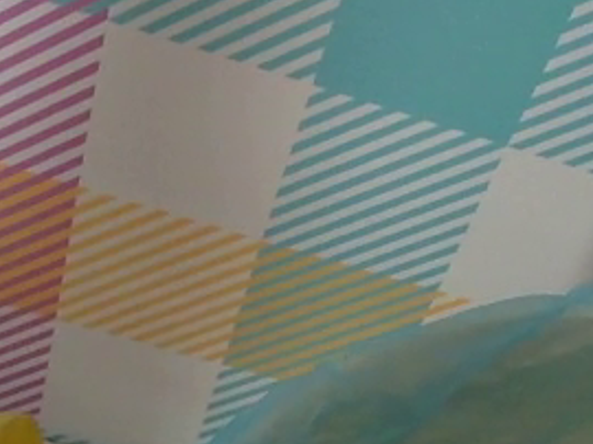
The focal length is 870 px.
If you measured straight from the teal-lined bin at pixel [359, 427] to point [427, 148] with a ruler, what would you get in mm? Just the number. 203
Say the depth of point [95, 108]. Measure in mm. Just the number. 381
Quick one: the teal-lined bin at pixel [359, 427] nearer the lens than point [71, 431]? yes
